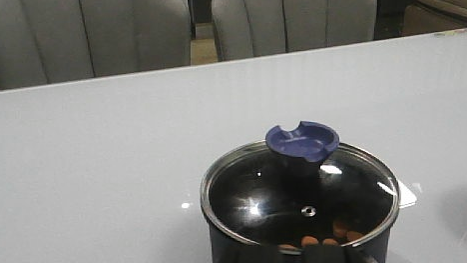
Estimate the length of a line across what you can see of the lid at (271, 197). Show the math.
Real span ≈ 16.7 cm
Endpoints: (201, 197), (399, 197)
Span in the image = 399 − 201 = 198 px
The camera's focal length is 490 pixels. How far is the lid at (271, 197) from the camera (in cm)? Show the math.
Depth = focal length × real span ÷ span in the image = 490 × 16.7 ÷ 198 = 41.3 cm
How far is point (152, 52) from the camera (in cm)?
124.3
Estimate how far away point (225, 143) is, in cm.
66.5
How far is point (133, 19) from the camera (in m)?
1.229
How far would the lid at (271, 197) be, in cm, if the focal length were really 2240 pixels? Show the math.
Depth = focal length × real span ÷ span in the image = 2240 × 16.7 ÷ 198 = 188.9 cm
